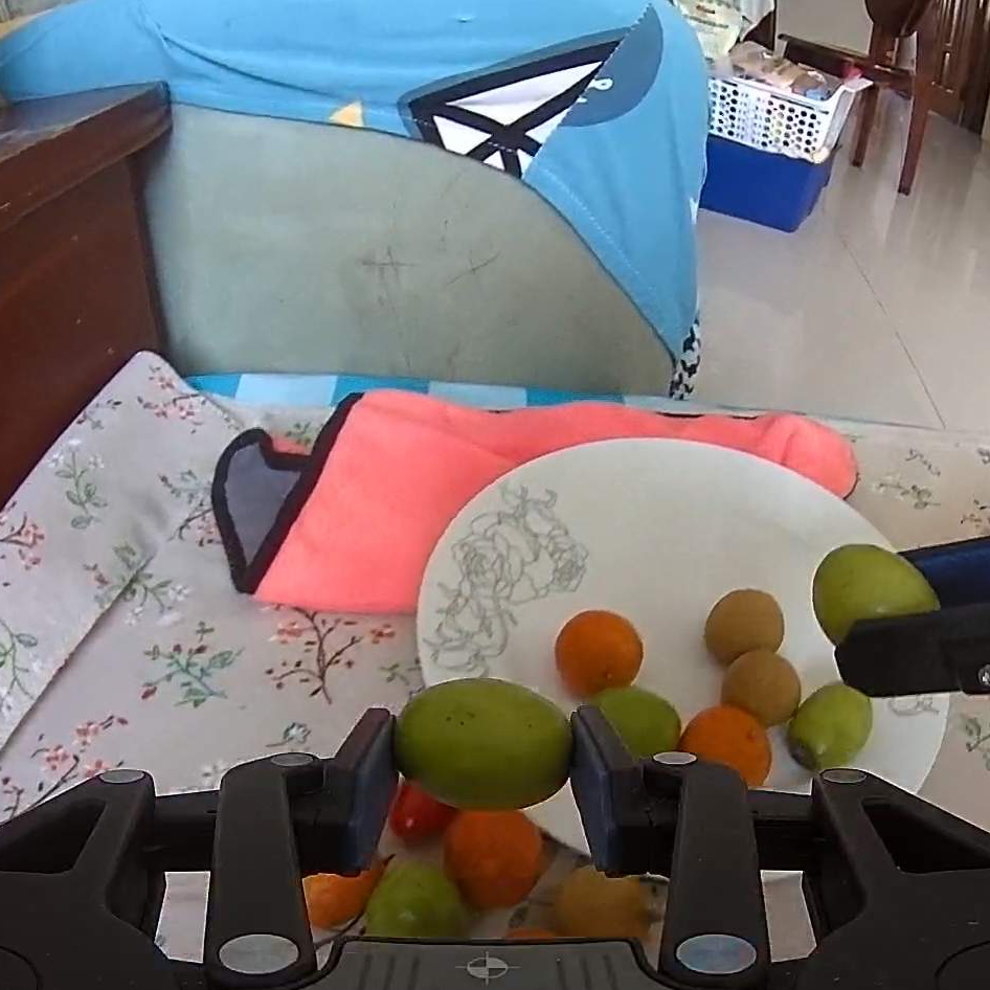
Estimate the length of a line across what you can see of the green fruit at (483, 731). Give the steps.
True size ≈ 2.4 cm
Opposite edges: (483, 679), (483, 808)
Apparent size = 808 - 679 = 129 px
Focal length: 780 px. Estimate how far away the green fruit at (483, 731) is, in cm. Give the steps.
Distance from the camera = focal length · true size / apparent size = 780 · 2.4 / 129 = 14.5 cm
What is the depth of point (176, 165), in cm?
38.6
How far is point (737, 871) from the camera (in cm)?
7.4
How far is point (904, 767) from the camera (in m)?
0.236
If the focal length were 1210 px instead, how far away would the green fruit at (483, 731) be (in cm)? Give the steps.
Distance from the camera = focal length · true size / apparent size = 1210 · 2.4 / 129 = 22.5 cm
